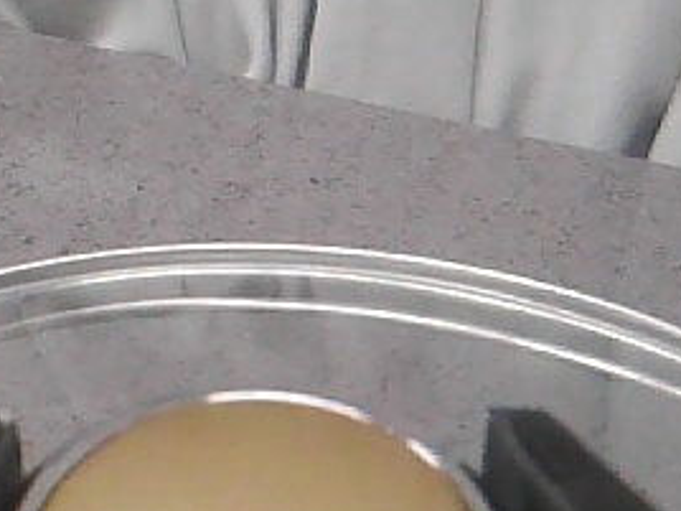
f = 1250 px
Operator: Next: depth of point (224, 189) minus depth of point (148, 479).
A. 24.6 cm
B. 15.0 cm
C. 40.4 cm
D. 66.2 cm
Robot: C
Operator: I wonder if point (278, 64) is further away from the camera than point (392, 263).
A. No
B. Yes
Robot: B
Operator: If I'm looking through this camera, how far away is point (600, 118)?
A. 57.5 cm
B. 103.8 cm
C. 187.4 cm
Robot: A
